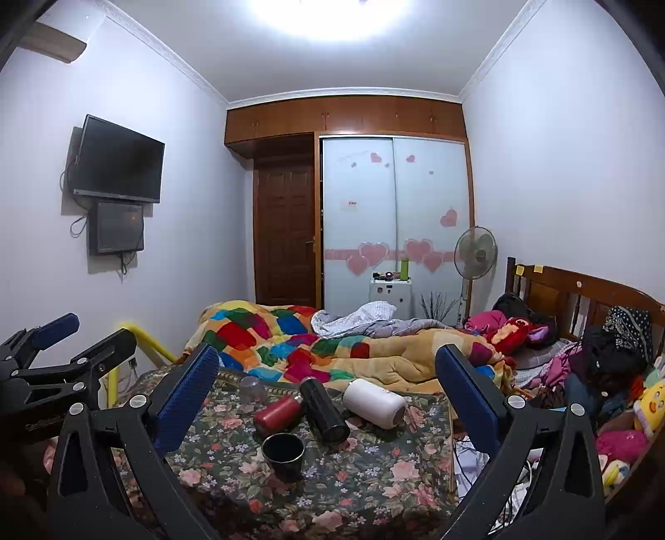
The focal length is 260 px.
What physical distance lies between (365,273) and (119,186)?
2097 mm

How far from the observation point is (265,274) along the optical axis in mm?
3139

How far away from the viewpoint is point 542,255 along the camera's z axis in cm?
111.8

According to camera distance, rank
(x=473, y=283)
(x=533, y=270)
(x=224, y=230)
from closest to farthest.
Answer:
1. (x=533, y=270)
2. (x=473, y=283)
3. (x=224, y=230)

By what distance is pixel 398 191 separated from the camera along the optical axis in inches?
88.23

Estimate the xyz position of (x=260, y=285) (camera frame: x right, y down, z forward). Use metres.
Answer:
(-0.806, 0.146, 3.170)

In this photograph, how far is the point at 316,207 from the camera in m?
2.345

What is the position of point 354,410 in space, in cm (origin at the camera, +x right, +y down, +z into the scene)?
(6.7, 30.3, 51.4)

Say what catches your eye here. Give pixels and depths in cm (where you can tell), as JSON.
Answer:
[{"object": "fan", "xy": [474, 254], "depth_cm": 171.7}, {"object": "wooden headboard", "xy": [582, 291]}]

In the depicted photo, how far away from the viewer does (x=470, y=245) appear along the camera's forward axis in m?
1.725

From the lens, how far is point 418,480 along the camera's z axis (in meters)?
0.323

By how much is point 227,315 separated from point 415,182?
1989 mm

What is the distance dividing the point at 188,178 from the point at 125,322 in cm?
125.3

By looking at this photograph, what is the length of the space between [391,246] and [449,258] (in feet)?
1.904

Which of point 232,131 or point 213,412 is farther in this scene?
point 232,131

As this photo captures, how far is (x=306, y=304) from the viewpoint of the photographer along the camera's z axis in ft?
10.198

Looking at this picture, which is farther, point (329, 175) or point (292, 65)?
point (329, 175)

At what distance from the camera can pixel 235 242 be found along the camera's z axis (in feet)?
9.285
